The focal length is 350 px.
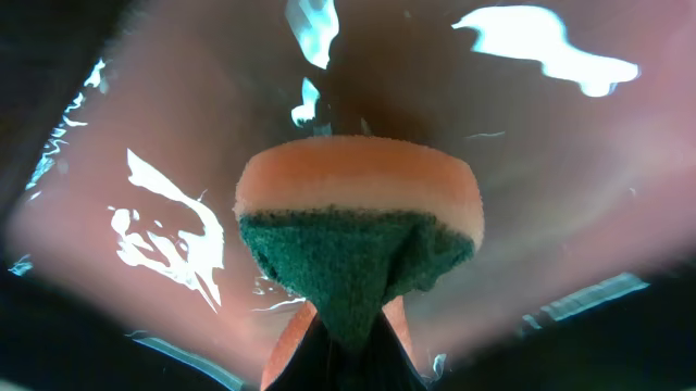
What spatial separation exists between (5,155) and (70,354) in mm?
89

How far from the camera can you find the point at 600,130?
9.9 centimetres

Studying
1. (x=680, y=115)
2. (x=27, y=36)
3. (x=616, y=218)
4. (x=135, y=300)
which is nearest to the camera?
(x=27, y=36)

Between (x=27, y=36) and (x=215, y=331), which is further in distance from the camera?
(x=215, y=331)

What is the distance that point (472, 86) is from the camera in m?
0.10

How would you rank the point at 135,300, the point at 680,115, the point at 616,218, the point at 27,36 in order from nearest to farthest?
1. the point at 27,36
2. the point at 680,115
3. the point at 616,218
4. the point at 135,300

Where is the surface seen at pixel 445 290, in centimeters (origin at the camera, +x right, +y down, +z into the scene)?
(3.8, 3.7, 14.0)

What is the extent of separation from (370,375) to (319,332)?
17 millimetres

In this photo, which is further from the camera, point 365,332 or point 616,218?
point 616,218

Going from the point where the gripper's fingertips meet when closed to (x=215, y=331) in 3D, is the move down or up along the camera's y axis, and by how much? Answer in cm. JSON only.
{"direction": "down", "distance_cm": 3.0}

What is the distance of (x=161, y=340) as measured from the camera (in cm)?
16.6

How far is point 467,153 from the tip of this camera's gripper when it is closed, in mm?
60

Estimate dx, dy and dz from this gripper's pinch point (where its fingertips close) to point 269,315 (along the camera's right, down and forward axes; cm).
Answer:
(-3.5, 1.9, 6.1)

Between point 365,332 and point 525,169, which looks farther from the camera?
point 525,169

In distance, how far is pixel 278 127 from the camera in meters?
0.10

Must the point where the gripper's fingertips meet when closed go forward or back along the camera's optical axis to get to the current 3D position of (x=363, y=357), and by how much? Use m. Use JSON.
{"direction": "back", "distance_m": 0.029}

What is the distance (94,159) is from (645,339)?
194 mm

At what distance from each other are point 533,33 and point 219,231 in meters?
0.12

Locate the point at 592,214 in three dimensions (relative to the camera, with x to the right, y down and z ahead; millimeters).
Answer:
(80, 6, 115)

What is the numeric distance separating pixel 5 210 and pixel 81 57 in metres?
0.07

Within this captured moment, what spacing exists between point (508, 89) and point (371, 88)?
37mm

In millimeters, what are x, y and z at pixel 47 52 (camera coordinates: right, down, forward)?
(-68, -32, 78)

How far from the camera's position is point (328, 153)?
0.263 ft

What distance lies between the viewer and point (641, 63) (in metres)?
0.09

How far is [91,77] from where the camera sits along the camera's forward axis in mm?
97

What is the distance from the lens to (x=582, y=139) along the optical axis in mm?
101

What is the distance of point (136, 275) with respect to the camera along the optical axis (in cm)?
14.4
